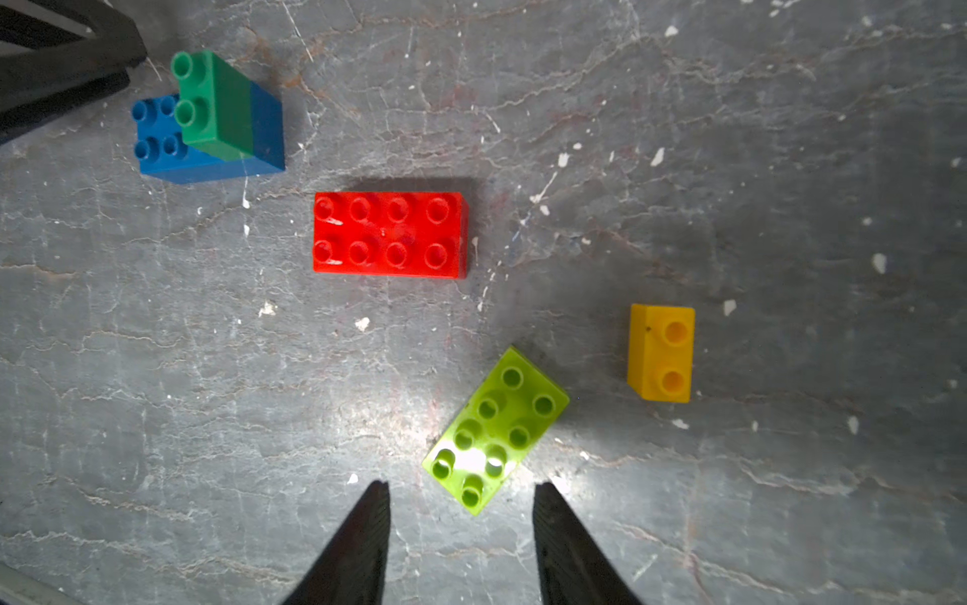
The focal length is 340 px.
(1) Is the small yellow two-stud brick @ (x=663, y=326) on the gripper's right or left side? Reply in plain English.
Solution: Compared with the jaws, the small yellow two-stud brick @ (x=663, y=326) is off to the right.
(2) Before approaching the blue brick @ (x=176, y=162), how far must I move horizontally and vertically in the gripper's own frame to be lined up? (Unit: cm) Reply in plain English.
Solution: To center the blue brick @ (x=176, y=162) on the tool axis, the gripper moves 12.6 cm left and 7.3 cm up.
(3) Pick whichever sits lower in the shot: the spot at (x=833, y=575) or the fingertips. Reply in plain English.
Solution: In the shot, the spot at (x=833, y=575) appears lower than the fingertips.
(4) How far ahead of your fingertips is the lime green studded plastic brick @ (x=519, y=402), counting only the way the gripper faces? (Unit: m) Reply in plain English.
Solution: Along where the gripper points, the separation between its tips and the lime green studded plastic brick @ (x=519, y=402) is 0.043 m.
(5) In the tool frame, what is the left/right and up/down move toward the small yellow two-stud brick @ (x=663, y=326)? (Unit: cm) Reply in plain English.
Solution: To center the small yellow two-stud brick @ (x=663, y=326) on the tool axis, the gripper moves 6.6 cm right and 3.0 cm up.
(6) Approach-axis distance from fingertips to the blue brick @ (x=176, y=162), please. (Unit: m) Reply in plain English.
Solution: The along-axis distance from the fingertips to the blue brick @ (x=176, y=162) works out to 0.092 m.
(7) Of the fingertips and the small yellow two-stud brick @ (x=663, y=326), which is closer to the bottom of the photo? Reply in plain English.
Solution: The fingertips are closer to the bottom edge than the small yellow two-stud brick @ (x=663, y=326).
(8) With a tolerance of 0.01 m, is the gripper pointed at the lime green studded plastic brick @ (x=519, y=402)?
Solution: no
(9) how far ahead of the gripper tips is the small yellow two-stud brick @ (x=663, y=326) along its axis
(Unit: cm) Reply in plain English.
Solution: In the gripper's forward direction, the gap from the tips to the small yellow two-stud brick @ (x=663, y=326) measures 3.8 cm.
